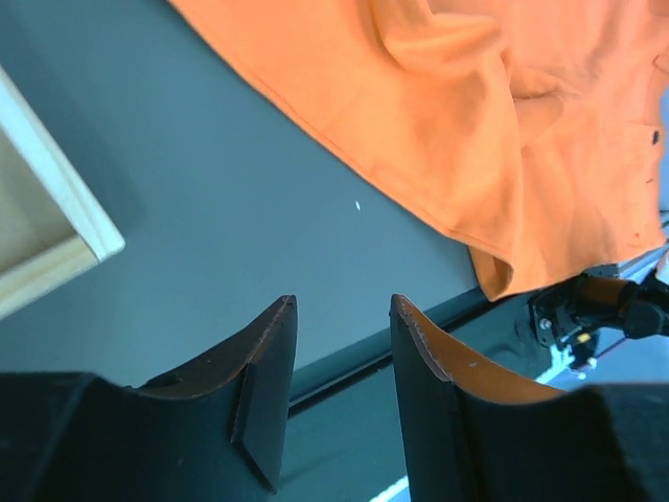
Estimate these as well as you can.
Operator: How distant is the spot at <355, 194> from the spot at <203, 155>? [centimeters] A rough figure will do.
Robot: 13 cm
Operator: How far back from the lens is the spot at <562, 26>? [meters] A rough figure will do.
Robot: 0.48 m
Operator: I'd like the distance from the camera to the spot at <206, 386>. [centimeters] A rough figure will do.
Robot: 7 cm
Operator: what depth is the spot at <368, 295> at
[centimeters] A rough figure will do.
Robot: 37 cm
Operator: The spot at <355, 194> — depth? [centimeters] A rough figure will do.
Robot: 36 cm
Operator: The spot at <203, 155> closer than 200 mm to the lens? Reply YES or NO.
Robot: NO
